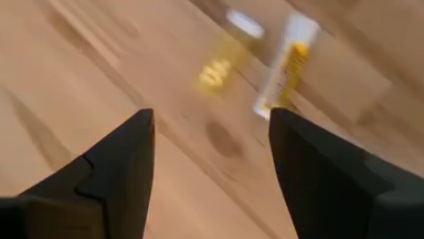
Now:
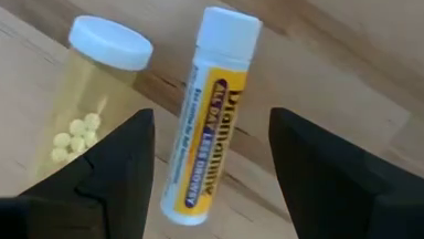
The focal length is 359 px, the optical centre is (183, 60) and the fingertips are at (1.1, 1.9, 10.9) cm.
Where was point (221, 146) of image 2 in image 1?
[289, 81]
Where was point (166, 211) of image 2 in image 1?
[255, 109]
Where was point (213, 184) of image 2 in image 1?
[282, 100]
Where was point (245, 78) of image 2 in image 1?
[308, 51]
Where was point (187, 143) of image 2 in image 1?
[272, 76]
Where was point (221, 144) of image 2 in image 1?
[290, 80]
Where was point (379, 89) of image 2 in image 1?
[378, 68]
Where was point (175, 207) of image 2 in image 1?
[261, 107]
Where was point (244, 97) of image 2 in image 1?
[306, 61]
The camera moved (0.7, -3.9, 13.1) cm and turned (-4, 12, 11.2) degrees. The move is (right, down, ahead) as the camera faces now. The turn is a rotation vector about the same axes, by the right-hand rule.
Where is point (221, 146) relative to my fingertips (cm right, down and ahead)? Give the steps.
Same point in image 1: (289, 81)
Lens distortion: small
With the camera's turn undone = (289, 81) rotated by (4, -12, -11.2) degrees = (211, 43)
Disparity in y = 43 − 146 = -103 px
Pixels from centre = 43 − 60 = -17 px
Depth = (focal length × move down − pixels from centre × move ahead) ÷ disparity = (359 × (-3.9) − (-17) × 13.1) ÷ (-103) = (-1400.1 − (-222.7)) ÷ (-103) = -1177.4 ÷ (-103) = 11.4 cm
Right of the camera = (x − centre x) × depth ÷ focal length = (221 − 183) × 11.4 ÷ 359 = 1.2 cm
Down from the camera = (y − centre y) × depth ÷ focal length = (146 − 60) × 11.4 ÷ 359 = 2.7 cm
From the fingertips = (right, down, depth) − fingertips = (1.2, 2.7, 11.4) − (1.1, 1.9, 10.9) = (0.1, 0.8, 0.5) cm
Would the fingertips close on that exact spot? maybe
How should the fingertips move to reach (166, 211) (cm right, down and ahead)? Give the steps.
Same point in image 1: (255, 109)
Lens distortion: small
With the camera's turn undone = (255, 109) rotated by (4, -12, -11.2) degrees = (185, 76)
Disparity in y = 76 − 211 = -135 px
Pixels from centre = 76 − 60 = 16 px
Depth = (focal length × move down − pixels from centre × move ahead) ÷ disparity = (359 × (-3.9) − 16 × 13.1) ÷ (-135) = (-1400.1 − 209.6) ÷ (-135) = -1609.7 ÷ (-135) = 11.9 cm
Right of the camera = (x − centre x) × depth ÷ focal length = (166 − 183) × 11.9 ÷ 359 = -0.6 cm
Down from the camera = (y − centre y) × depth ÷ focal length = (211 − 60) × 11.9 ÷ 359 = 5.0 cm
From the fingertips = (right, down, depth) − fingertips = (-0.6, 5.0, 11.9) − (1.1, 1.9, 10.9) = (-1.7, 3.1, 1.0) cm
Would the fingertips close on that exact spot? no
